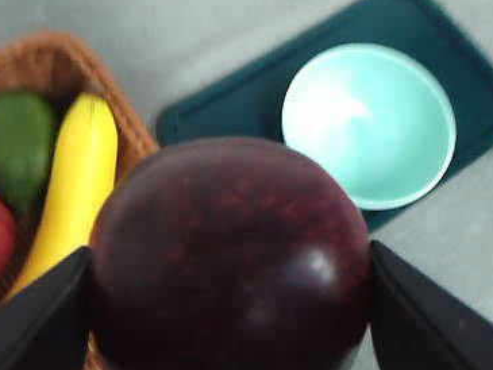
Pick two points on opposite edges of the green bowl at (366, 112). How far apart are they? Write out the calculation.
Actual span ≈ 12.3 cm
Edges: (307, 63), (439, 178)
Span in the image = √((439 - 307)² + (178 - 63)²) = 175 px
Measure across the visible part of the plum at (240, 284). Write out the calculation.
Actual span ≈ 5.1 cm
Edges: (89, 284), (368, 284)
Span in the image = 368 - 89 = 279 px
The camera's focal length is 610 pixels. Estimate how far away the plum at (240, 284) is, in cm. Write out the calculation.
Depth = focal length × actual span / span in the image = 610 × 5.1 / 279 = 11.2 cm
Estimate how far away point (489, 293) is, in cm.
44.4
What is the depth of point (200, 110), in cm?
48.2
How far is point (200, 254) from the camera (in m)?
0.105
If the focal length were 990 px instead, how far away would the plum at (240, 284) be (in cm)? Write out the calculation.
Depth = focal length × actual span / span in the image = 990 × 5.1 / 279 = 18.1 cm
